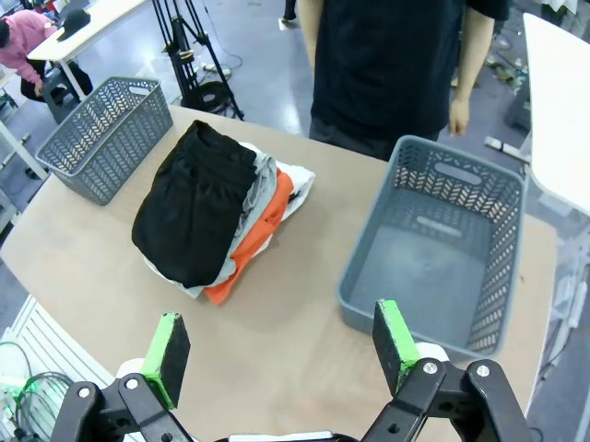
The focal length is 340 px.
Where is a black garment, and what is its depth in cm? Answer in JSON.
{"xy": [187, 218], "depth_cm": 45.6}
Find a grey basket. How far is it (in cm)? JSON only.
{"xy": [90, 133], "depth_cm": 75.1}
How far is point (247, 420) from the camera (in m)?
0.436
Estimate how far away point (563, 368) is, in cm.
111.6
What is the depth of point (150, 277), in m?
0.569
